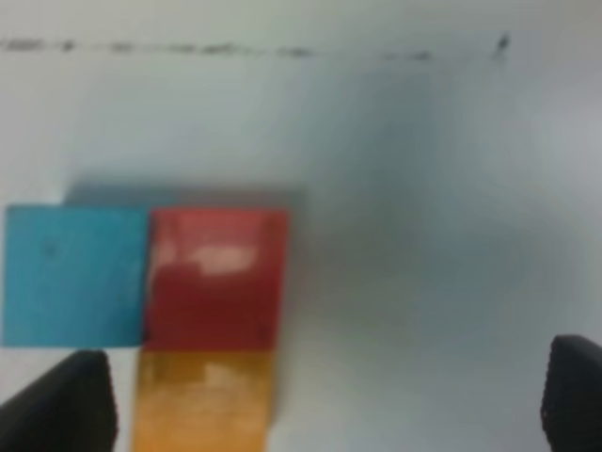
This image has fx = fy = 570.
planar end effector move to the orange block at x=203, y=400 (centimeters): 3.3 to the left / 4.8 down
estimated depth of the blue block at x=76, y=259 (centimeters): 17.4
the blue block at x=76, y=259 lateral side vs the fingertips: left
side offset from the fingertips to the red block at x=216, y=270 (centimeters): 2.8 to the left
